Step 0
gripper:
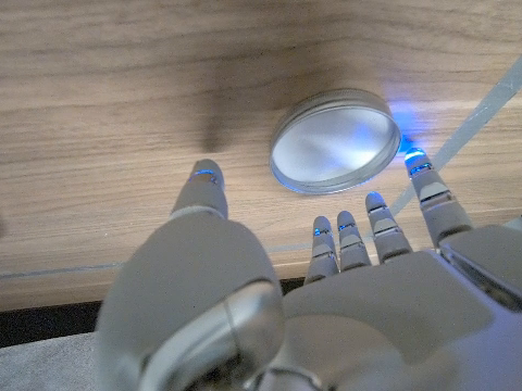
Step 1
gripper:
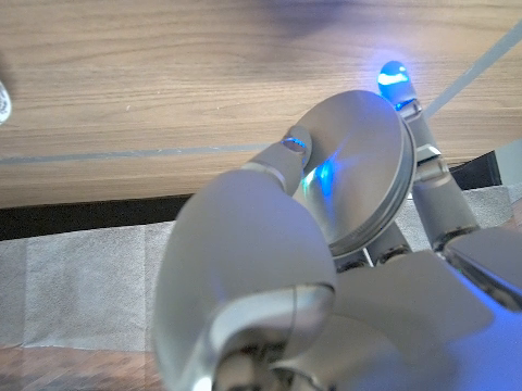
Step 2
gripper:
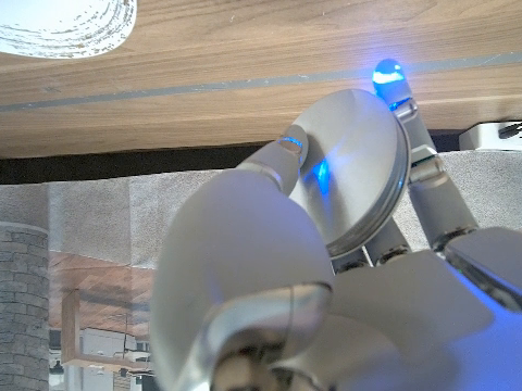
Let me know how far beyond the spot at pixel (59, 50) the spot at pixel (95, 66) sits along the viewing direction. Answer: approximately 4.6 centimeters
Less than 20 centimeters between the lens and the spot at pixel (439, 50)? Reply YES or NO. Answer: NO
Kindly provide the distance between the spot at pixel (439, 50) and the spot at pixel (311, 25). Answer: approximately 14.9 centimeters
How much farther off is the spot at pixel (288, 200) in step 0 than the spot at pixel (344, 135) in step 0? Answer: approximately 8.0 centimeters
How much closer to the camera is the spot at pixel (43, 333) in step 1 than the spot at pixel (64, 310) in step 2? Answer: 12.1 centimeters
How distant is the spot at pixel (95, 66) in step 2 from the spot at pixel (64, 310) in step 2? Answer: approximately 58.3 centimeters
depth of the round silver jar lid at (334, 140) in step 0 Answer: approximately 15.5 centimeters
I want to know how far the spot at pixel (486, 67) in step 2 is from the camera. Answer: approximately 27.1 centimeters
